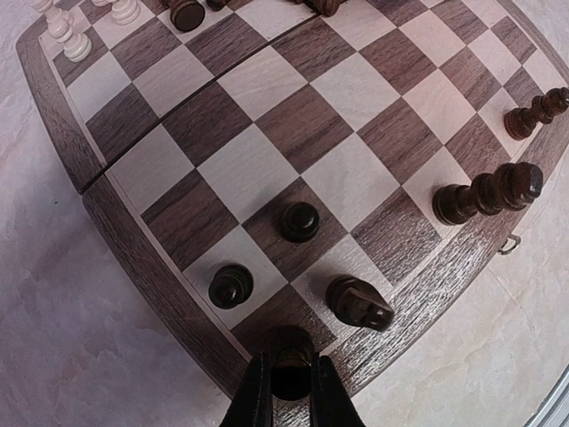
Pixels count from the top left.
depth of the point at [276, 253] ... 5 inches.
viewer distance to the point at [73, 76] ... 5 inches.
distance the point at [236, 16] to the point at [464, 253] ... 6 inches.
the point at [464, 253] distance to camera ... 5 inches.
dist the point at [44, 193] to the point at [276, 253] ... 6 inches.
